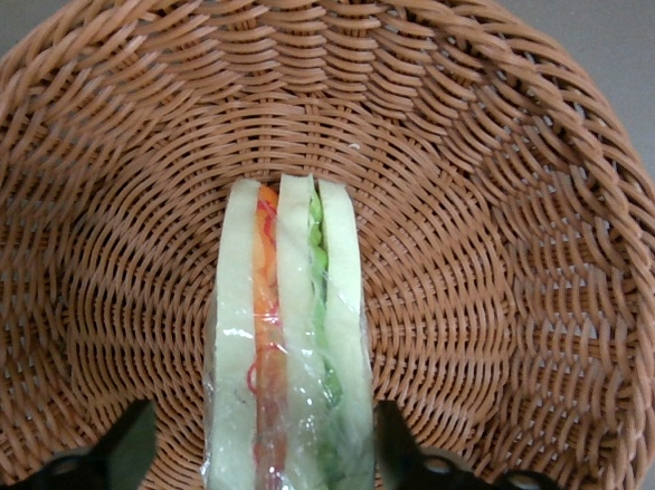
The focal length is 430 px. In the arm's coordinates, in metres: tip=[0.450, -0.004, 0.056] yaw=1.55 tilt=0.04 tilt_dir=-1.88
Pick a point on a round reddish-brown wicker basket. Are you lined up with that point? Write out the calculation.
Round reddish-brown wicker basket: at (94, 155)
Where the gripper would land: (268, 412)
Offset right in the image ≈ -0.078 m
Offset up in the image ≈ 0.099 m
Image right, in the arm's axes = (cos(yaw), sin(yaw)) = (cos(1.55), sin(1.55)) = (0.021, 1.000)
Image up, in the arm's axes = (-sin(yaw), cos(yaw)) = (-1.000, 0.021)
Move = offset right · image right + offset up · image up = -0.078 · (0.021, 1.000) + 0.099 · (-1.000, 0.021) = (-0.101, -0.076) m
Target = tip + move = (0.450, -0.004) + (-0.101, -0.076) = (0.349, -0.080) m
Distance to move = √((-0.101)² + (-0.076)²) = 0.126 m
Lined up (within 0.02 m)? 0.126 ≥ 0.02, so no
